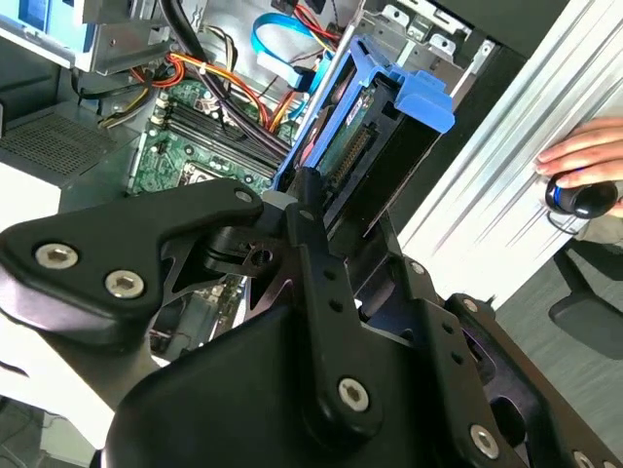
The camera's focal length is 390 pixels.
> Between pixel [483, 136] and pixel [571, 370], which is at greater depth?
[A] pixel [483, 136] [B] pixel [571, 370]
B
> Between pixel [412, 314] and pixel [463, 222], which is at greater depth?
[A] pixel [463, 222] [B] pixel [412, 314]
A
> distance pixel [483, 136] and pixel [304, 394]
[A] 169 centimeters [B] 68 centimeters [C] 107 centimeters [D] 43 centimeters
D
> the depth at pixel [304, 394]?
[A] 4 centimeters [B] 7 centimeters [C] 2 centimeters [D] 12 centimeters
B
